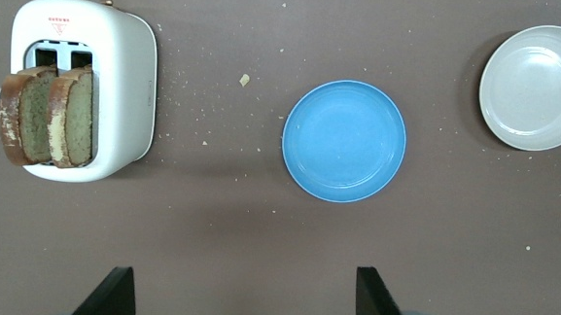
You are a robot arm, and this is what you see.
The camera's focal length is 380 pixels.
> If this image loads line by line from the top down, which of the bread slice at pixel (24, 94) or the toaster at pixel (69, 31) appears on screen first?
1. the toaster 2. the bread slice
1
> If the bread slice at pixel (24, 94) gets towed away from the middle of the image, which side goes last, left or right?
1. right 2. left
1
